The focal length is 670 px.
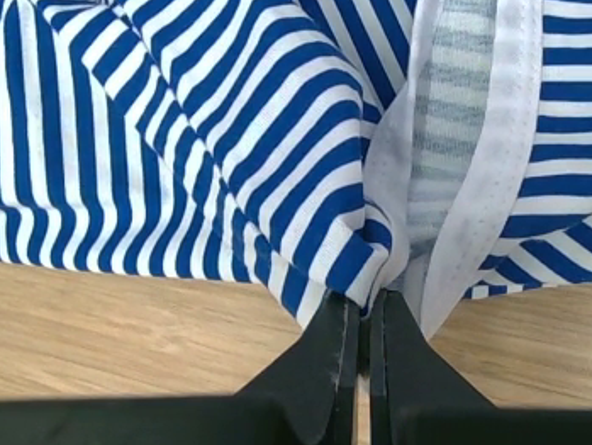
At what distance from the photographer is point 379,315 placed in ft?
0.41

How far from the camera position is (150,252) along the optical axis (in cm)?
21.8

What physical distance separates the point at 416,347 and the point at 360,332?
29 mm

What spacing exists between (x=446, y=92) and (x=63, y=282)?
0.15 m

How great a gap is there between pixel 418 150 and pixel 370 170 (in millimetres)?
15

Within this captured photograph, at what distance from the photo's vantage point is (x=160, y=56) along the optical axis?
7.56 inches

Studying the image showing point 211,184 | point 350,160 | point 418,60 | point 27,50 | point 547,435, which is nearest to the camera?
point 547,435

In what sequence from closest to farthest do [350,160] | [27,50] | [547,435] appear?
[547,435], [350,160], [27,50]

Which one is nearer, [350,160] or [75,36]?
[350,160]

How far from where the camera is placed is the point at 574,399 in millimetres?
177

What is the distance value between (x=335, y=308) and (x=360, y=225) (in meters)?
0.03

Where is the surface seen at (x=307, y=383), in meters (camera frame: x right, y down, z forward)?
(0.002, 0.022, 0.091)

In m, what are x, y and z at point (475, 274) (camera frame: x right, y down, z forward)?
(0.048, 0.014, 0.171)

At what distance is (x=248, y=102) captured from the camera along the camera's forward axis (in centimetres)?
17.3

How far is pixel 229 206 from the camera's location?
200 mm

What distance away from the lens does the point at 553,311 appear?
0.18 metres

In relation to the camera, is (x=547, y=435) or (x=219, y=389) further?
(x=219, y=389)

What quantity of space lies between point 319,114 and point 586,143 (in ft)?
0.23

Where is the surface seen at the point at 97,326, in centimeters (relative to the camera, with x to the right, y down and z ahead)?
(-6.7, 3.6, 23.6)

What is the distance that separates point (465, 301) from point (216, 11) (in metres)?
0.11

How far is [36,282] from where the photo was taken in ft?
0.81

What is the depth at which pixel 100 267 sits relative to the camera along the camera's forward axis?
0.23 meters

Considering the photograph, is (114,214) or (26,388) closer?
(114,214)
